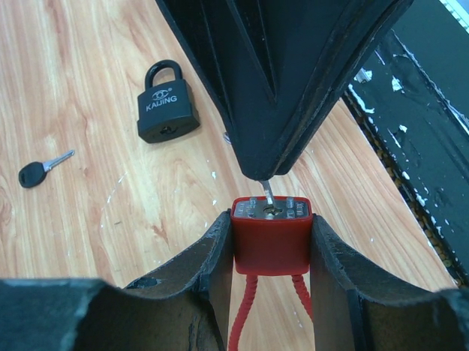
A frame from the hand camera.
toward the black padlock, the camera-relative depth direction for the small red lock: farther
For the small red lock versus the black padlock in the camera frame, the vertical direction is down.
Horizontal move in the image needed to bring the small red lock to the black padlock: left.
